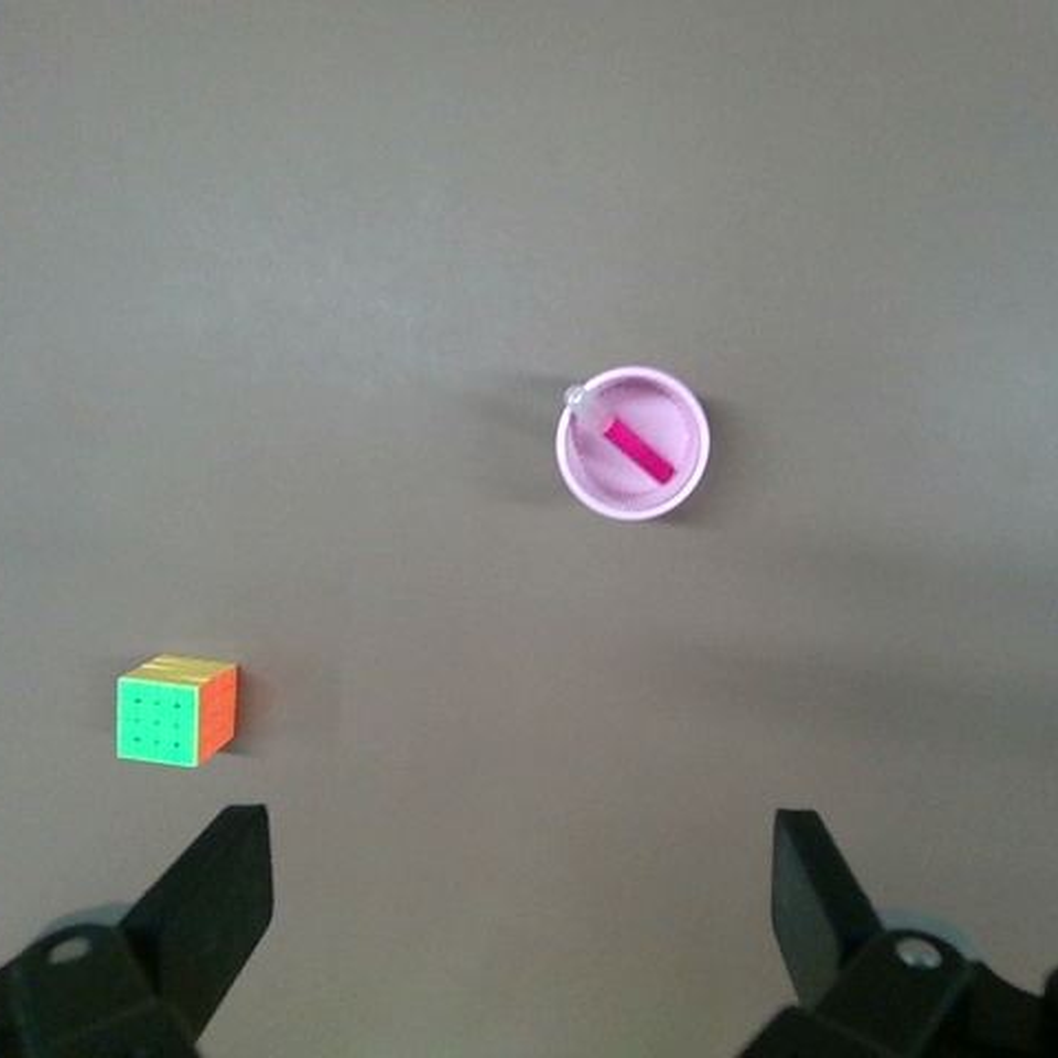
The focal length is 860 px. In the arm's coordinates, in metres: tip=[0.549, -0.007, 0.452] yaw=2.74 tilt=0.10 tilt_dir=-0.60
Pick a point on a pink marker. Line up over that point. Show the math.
Pink marker: at (585, 406)
Spot straight below the gripper: (621, 580)
Gap right in the picture: about -0.013 m
Gap up in the picture: about 0.114 m
Picture right, in the arm's axes = (cos(yaw), sin(yaw)) = (cos(2.74), sin(2.74)) = (-0.920, 0.391)
Picture up, in the arm's axes = (-sin(yaw), cos(yaw)) = (-0.391, -0.920)
Move = gap right * picture right + gap up * picture up = -0.013 * (-0.920, 0.391) + 0.114 * (-0.391, -0.920) = (-0.033, -0.110) m
New position = tip + move = (0.549, -0.007) + (-0.033, -0.110) = (0.516, -0.117) m
Length of the move = sqrt((-0.033)^2 + (-0.110)^2) = 0.115 m
Lined up already (within 0.02 m)? 0.115 >= 0.02, so no
